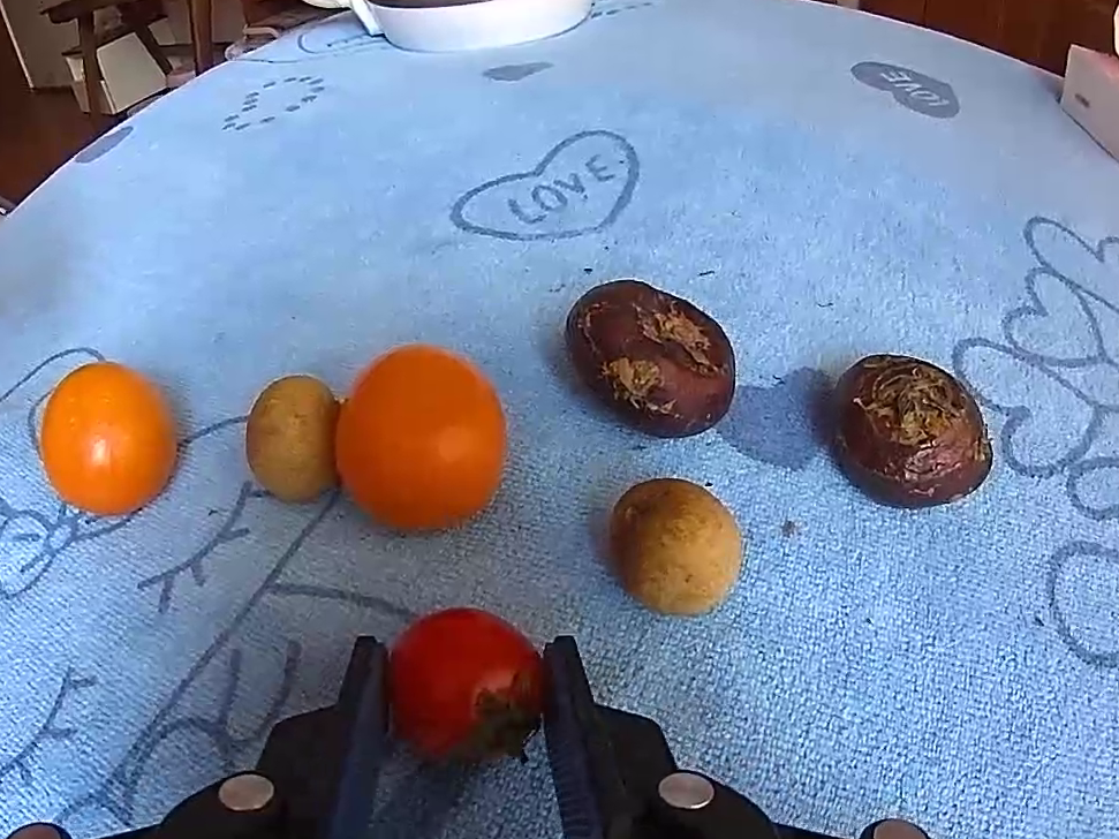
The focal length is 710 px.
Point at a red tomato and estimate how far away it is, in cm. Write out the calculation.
Location: (463, 671)
Opposite edges: (466, 609), (466, 760)
Span in the image = 760 − 609 = 151 px
Real span ≈ 2.6 cm
Depth = focal length × real span ÷ span in the image = 710 × 2.6 ÷ 151 = 12.2 cm
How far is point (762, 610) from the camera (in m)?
0.13
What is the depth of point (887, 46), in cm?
31.7
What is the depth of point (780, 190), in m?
0.22
